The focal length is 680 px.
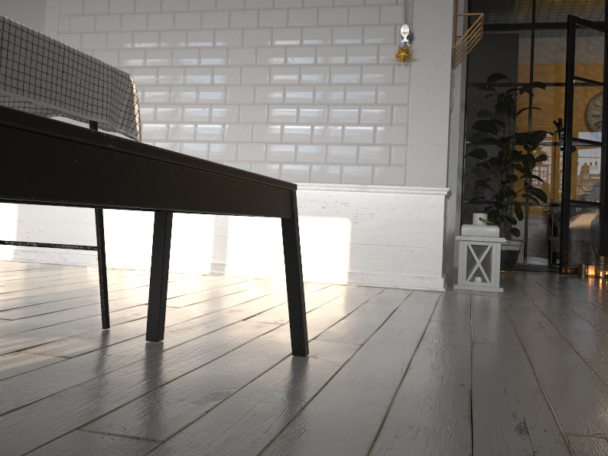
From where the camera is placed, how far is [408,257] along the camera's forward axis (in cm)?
397

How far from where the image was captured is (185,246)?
431 centimetres

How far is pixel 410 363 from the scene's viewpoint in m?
1.83

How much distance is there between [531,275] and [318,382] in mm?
4678

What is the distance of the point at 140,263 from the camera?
14.3ft

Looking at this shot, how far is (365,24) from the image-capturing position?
13.2 feet

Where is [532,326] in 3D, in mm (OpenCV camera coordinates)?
(886, 380, 2654)

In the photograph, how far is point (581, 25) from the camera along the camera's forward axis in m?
6.04

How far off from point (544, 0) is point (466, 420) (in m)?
6.08

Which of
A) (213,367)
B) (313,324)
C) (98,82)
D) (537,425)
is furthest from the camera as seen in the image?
(313,324)

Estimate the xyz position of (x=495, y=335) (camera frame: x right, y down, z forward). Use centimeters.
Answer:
(66, 37, 236)

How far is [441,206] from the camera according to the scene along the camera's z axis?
12.9ft

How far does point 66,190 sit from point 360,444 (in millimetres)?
642

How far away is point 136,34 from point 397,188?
1987 mm

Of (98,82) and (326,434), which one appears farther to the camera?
(98,82)

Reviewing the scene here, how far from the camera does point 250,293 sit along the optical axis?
3.31 m

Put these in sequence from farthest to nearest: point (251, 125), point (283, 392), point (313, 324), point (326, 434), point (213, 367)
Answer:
point (251, 125)
point (313, 324)
point (213, 367)
point (283, 392)
point (326, 434)

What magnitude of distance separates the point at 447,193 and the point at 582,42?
3.10 m

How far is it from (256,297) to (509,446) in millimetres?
2072

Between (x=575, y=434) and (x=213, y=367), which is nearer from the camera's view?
(x=575, y=434)

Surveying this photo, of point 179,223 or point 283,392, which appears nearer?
point 283,392

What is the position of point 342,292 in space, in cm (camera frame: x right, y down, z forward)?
(20, 34, 358)

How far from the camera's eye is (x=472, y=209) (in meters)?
6.59
